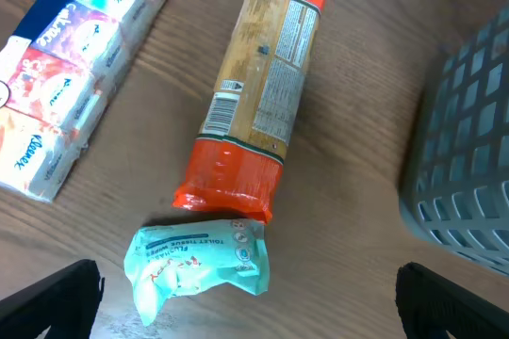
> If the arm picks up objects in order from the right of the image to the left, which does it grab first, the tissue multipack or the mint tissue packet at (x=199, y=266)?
The mint tissue packet.
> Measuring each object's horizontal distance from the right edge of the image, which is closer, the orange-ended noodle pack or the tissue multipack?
The orange-ended noodle pack.
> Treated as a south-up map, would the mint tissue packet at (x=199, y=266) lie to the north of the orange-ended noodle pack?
Yes.
